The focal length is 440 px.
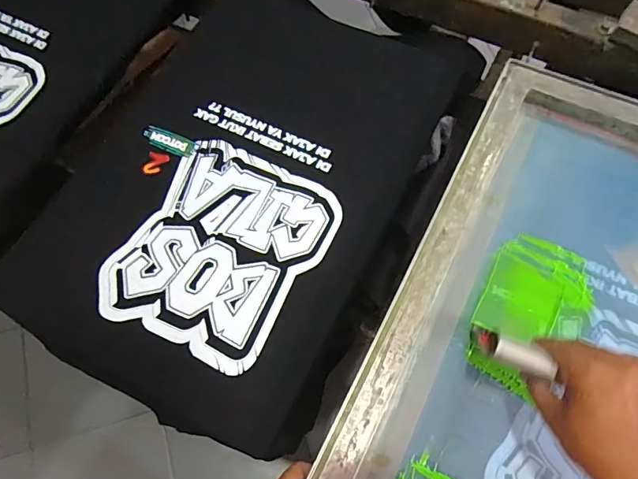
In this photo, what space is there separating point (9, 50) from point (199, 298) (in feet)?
1.661

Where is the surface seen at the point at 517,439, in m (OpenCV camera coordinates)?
(0.205, 0.208, 0.449)

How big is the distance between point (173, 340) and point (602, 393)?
0.410 metres

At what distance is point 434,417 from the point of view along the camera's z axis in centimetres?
45.8

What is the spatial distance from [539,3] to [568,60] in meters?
0.097

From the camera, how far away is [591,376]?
1.089ft

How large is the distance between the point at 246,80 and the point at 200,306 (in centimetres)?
34.3

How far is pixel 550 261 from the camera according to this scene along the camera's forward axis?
0.539m

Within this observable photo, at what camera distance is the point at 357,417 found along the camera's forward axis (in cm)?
43.4

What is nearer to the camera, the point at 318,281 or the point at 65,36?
the point at 318,281

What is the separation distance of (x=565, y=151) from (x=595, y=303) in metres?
0.224

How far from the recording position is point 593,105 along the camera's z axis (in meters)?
0.616

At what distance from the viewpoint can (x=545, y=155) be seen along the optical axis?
63.5 cm

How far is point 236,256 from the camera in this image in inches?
21.13

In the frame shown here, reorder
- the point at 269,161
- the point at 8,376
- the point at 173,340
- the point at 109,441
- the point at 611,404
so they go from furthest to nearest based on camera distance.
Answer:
the point at 8,376
the point at 109,441
the point at 269,161
the point at 173,340
the point at 611,404

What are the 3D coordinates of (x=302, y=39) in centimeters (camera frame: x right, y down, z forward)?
(-2.7, -29.2, 68.4)

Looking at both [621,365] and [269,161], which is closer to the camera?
[621,365]

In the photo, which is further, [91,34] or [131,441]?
[131,441]

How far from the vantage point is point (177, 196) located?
22.46 inches

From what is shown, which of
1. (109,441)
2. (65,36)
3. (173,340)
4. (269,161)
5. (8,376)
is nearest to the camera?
(173,340)

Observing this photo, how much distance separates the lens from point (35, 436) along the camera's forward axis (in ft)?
4.091

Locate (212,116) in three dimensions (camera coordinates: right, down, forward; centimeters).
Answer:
(-15.0, -16.9, 62.6)

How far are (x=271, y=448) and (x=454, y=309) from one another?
0.257 m
